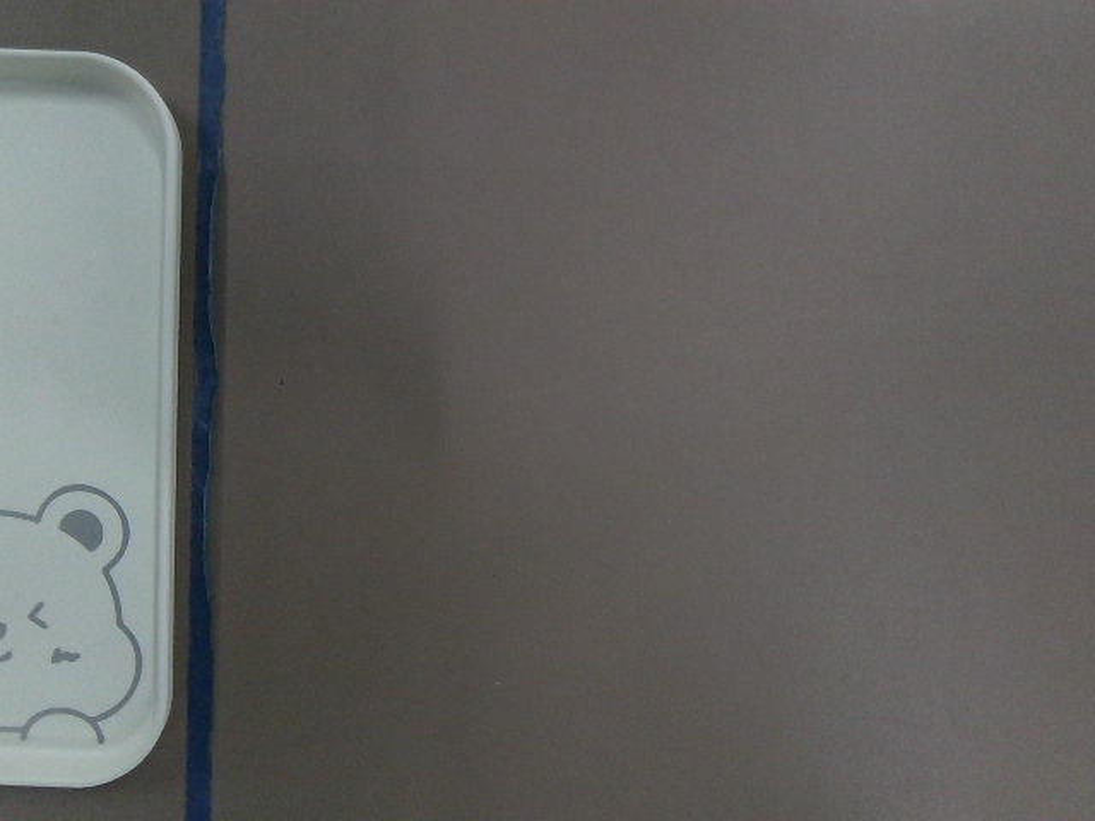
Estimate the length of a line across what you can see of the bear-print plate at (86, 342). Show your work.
Physical size: about 27.0 cm
Opposite edges: (91, 53), (91, 785)
Size in the image = 785 - 53 = 732 px
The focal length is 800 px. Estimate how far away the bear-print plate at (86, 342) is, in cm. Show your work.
Depth = focal length * physical size / size in the image = 800 * 27.0 / 732 = 29.5 cm
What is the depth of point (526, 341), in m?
0.305
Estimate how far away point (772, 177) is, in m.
0.304
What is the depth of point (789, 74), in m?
0.302
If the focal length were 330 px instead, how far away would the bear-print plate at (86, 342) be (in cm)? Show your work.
Depth = focal length * physical size / size in the image = 330 * 27.0 / 732 = 12.2 cm
